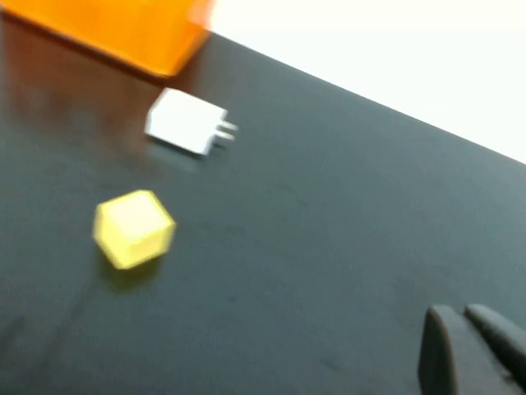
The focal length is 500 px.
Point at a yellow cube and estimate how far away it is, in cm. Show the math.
Pixel: (134, 228)
Edges: (120, 197), (147, 259)
Span in pixels = √((147 - 120)² + (259 - 197)²) = 68 px
Actual span ≈ 5.0 cm
Distance = focal length · actual span / span in pixels = 500 · 5.0 / 68 = 36.8 cm
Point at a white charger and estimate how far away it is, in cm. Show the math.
Pixel: (185, 121)
Edges: (182, 148), (201, 100)
Span in pixels = √((201 - 182)² + (148 - 100)²) = 52 px
Actual span ≈ 4.8 cm
Distance = focal length · actual span / span in pixels = 500 · 4.8 / 52 = 46.2 cm
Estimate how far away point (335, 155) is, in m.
0.530
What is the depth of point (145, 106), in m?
0.483
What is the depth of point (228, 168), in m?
0.465
